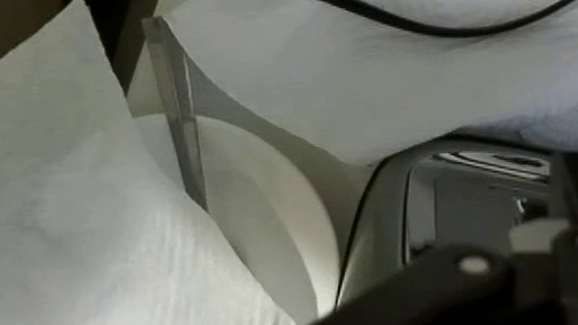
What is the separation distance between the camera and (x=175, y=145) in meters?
0.460

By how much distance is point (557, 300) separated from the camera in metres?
0.110

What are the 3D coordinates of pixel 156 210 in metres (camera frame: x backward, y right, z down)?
(-0.472, -0.070, 0.026)

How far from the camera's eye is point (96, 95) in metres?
0.467

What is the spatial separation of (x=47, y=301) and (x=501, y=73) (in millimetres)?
287

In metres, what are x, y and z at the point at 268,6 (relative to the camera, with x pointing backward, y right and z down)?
(-0.433, -0.010, -0.081)

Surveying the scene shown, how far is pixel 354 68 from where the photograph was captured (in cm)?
43.1

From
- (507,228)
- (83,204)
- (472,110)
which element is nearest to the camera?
(507,228)

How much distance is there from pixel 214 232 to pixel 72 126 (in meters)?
0.096

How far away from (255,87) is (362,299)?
1.098 ft

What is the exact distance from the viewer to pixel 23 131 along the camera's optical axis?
1.613ft

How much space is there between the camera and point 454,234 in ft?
1.160

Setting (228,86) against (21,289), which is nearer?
(228,86)

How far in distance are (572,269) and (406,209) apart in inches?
9.85

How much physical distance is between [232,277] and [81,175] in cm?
9.8

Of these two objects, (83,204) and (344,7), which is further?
(83,204)

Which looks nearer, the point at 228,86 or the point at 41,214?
the point at 228,86

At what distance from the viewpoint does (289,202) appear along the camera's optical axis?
0.470 m

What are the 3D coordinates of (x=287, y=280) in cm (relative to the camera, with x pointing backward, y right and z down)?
(-48.2, 0.1, 6.7)

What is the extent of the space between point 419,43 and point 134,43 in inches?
5.94

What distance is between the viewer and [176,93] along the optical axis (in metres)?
0.453

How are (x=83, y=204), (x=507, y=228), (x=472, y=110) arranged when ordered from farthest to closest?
(x=83, y=204) > (x=472, y=110) > (x=507, y=228)

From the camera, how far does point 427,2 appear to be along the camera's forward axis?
1.357 ft
